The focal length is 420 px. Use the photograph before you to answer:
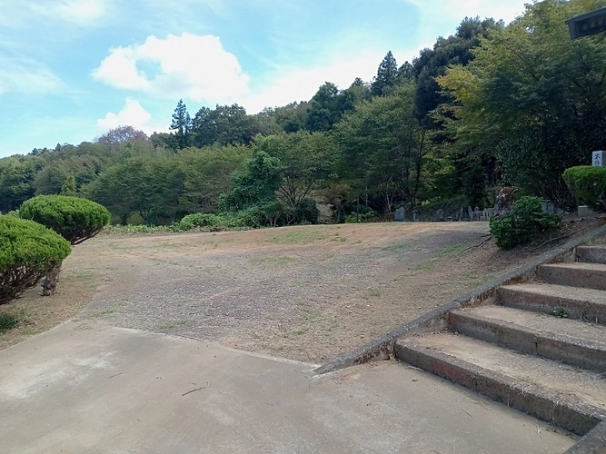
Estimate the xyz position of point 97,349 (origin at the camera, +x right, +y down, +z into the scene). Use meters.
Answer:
(-1.88, 1.12, 3.86)

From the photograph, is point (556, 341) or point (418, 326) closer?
point (556, 341)

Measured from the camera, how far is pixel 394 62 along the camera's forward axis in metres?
35.1

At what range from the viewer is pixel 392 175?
21.9 metres

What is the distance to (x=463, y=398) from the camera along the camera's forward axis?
8.27 feet

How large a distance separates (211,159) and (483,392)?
26.0 m

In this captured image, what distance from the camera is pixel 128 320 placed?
186 inches

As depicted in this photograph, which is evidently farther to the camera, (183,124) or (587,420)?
(183,124)

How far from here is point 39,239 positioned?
15.7 ft

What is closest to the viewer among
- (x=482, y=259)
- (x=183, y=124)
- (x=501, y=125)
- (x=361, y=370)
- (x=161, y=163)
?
(x=361, y=370)

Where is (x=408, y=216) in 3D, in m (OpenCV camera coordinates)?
(5.31, -0.53, 21.23)

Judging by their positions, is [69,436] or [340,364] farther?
[340,364]

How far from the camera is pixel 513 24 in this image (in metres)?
9.23

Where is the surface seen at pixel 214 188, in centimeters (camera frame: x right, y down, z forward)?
(-559, -245, 2675)

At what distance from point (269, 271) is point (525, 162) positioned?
5023mm

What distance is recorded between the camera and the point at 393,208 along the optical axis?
23.4 metres

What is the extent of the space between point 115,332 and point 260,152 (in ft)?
57.0

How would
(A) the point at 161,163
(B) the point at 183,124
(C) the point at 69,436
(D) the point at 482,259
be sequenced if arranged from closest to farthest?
(C) the point at 69,436
(D) the point at 482,259
(A) the point at 161,163
(B) the point at 183,124

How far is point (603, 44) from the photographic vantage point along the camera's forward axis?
21.0ft

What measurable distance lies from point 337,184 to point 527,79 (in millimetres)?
15865

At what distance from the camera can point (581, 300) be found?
3.25 meters

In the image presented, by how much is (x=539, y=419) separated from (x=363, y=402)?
3.08ft

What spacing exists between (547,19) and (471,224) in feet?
15.3
